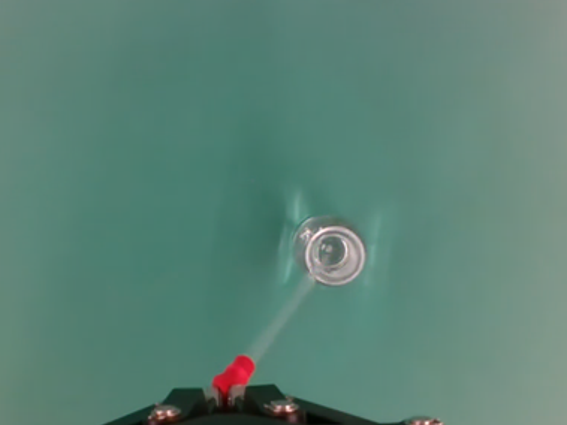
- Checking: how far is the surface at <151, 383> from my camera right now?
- 495mm
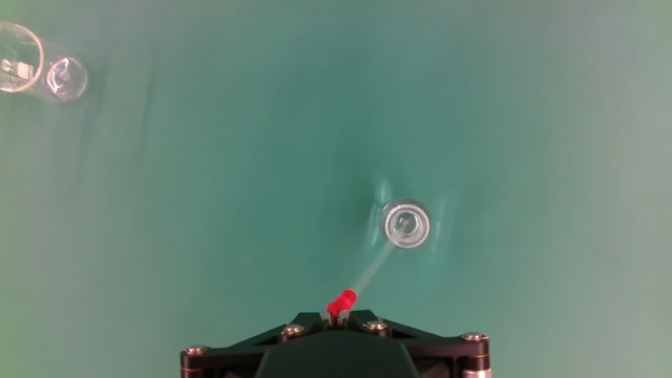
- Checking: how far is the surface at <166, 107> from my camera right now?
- 483mm
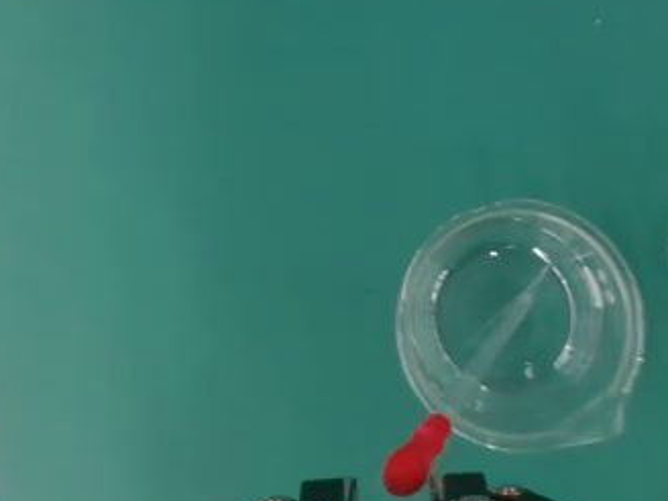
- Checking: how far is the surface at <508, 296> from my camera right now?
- 425mm
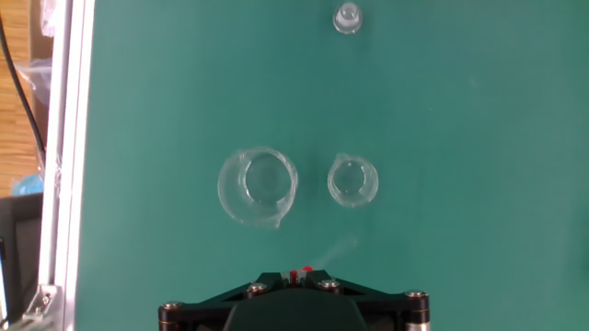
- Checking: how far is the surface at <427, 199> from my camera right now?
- 552mm
